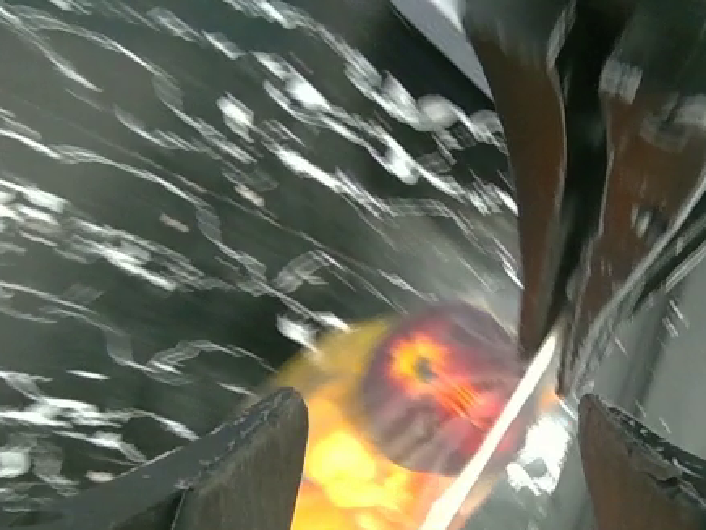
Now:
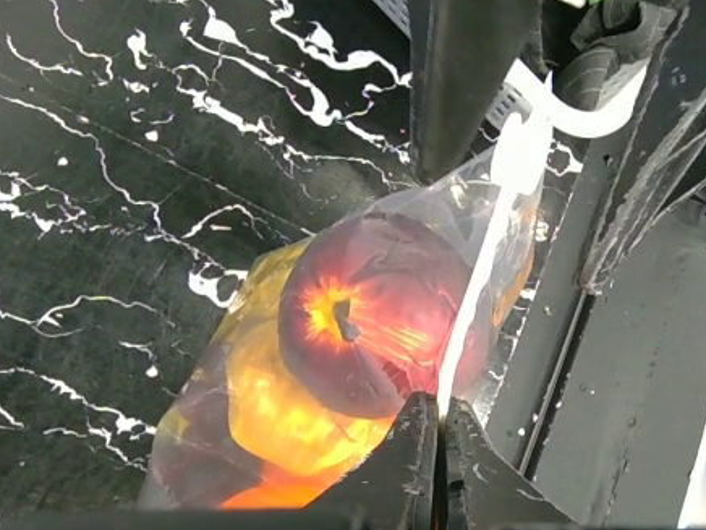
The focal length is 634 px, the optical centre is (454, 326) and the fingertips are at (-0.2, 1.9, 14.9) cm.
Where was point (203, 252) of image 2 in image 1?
[294, 299]
